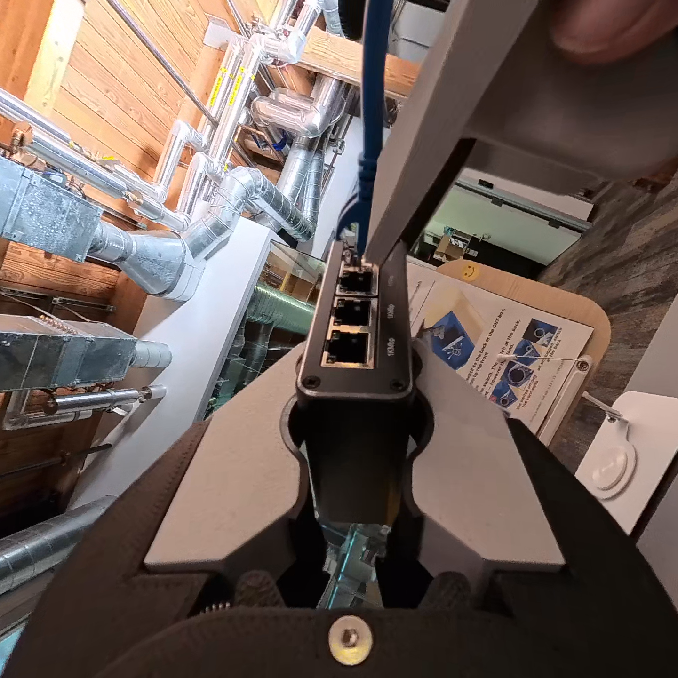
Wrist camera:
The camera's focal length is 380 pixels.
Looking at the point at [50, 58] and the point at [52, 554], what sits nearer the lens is the point at [50, 58].
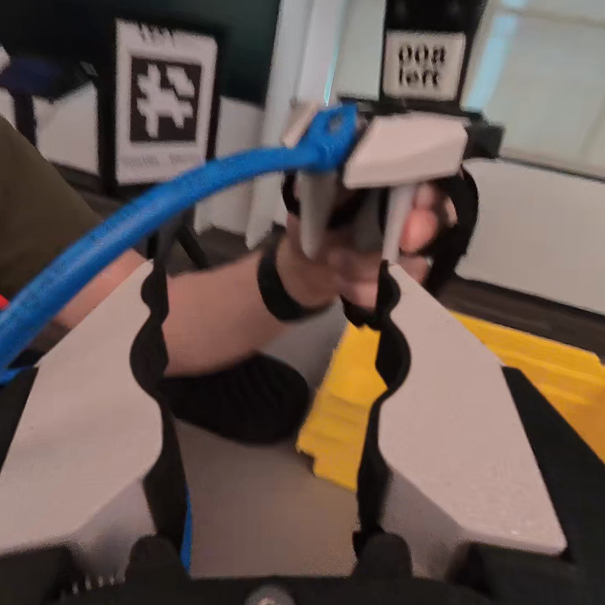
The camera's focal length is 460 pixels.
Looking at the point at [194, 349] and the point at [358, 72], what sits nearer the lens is the point at [194, 349].
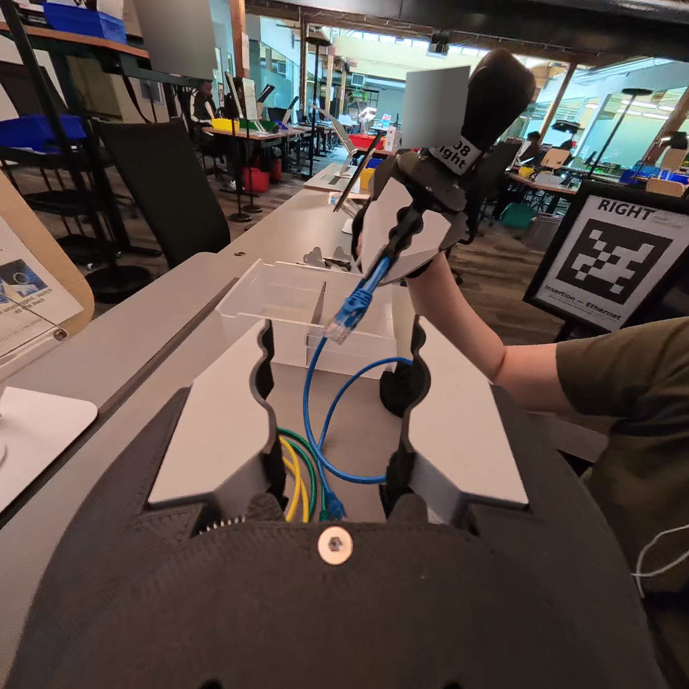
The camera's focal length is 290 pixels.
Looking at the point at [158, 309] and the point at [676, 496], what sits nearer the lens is the point at [676, 496].
